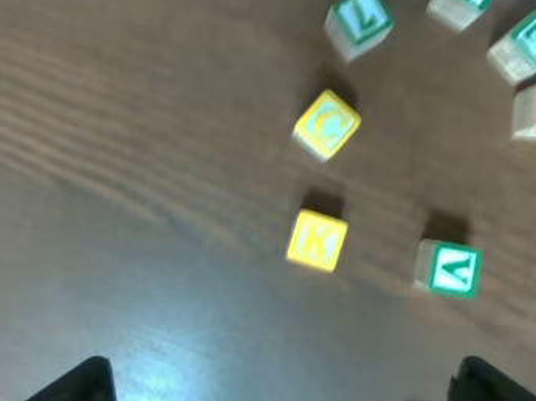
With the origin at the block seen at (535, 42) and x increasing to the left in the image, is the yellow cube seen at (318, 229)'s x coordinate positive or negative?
positive

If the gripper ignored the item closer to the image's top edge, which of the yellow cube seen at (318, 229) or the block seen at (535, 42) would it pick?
the yellow cube

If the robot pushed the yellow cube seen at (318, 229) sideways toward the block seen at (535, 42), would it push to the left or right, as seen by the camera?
right

